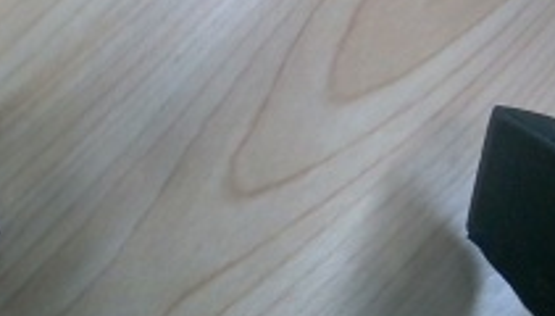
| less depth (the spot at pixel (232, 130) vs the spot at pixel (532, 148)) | spot at pixel (532, 148) |
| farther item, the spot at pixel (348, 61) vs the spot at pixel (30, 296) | spot at pixel (348, 61) |
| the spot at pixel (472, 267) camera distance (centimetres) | 10.9 |
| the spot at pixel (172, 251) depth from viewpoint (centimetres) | 10.1 |
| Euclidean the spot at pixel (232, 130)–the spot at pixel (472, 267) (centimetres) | 4.9 |
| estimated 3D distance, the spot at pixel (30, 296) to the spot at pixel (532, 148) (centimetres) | 8.1 |
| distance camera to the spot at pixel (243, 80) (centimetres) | 11.4 |
